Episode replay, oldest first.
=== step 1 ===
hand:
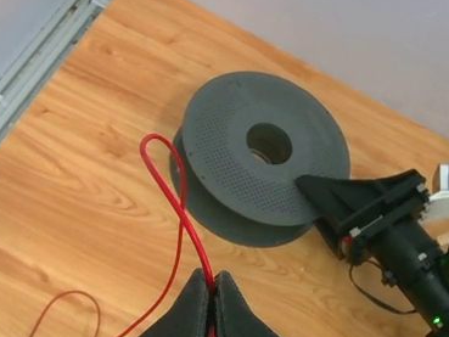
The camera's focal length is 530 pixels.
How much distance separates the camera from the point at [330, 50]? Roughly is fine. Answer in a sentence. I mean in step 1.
The point at [330, 50] appears at a camera distance of 744 mm.
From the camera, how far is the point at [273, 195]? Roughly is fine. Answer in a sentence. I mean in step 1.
The point at [273, 195] lies at roughly 556 mm from the camera.
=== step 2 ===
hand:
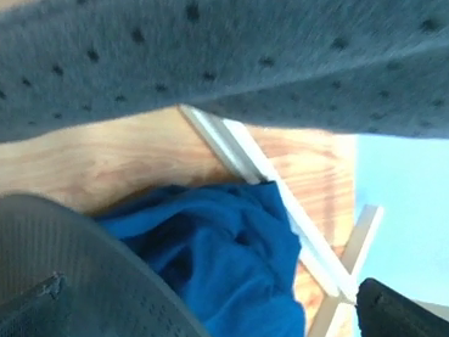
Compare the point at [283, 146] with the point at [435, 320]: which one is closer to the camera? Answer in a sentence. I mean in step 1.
Of the point at [283, 146] and the point at [435, 320], nearest the camera position is the point at [435, 320].
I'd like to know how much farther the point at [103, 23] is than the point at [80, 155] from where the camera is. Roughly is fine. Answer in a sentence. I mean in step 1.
The point at [103, 23] is farther from the camera than the point at [80, 155] by 106 mm.
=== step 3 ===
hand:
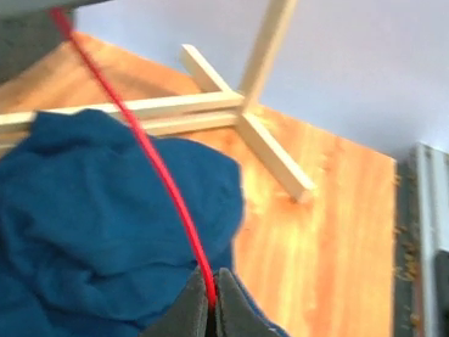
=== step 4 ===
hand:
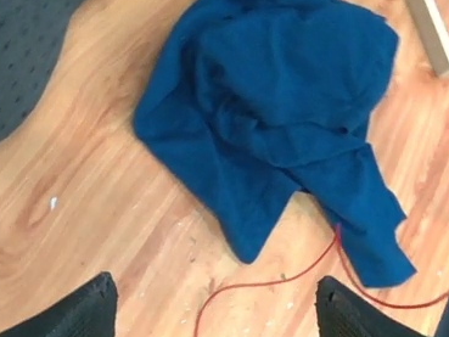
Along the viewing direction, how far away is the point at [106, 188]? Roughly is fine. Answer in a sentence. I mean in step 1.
The estimated depth of the point at [106, 188] from the camera is 574 mm.
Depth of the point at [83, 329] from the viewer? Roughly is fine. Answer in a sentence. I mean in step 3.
Judging by eye, the point at [83, 329] is 357 mm from the camera.
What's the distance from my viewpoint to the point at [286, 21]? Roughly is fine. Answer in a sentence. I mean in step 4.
The point at [286, 21] appears at a camera distance of 465 mm.
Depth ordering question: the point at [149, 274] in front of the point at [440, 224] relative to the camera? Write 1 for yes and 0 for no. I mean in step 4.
1
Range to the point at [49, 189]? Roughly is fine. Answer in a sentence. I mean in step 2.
Along the camera's viewing axis, the point at [49, 189] is 365 mm out.
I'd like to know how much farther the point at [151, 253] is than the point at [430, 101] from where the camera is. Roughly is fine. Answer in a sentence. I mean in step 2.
Along the optical axis, the point at [151, 253] lies beyond the point at [430, 101] by 209 mm.
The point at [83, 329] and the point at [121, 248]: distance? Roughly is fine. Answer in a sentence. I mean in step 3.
The distance of the point at [83, 329] from the point at [121, 248] is about 64 mm.
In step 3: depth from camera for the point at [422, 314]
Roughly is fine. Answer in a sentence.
The point at [422, 314] appears at a camera distance of 491 mm.
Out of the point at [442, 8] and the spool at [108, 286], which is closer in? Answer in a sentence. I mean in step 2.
The point at [442, 8] and the spool at [108, 286] differ in depth, and the closer of them is the point at [442, 8].
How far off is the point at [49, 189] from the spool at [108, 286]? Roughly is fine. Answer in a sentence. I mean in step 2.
The real-world distance between the spool at [108, 286] and the point at [49, 189] is approximately 170 mm.
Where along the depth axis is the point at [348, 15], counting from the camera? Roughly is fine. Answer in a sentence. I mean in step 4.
Judging by eye, the point at [348, 15] is 498 mm from the camera.
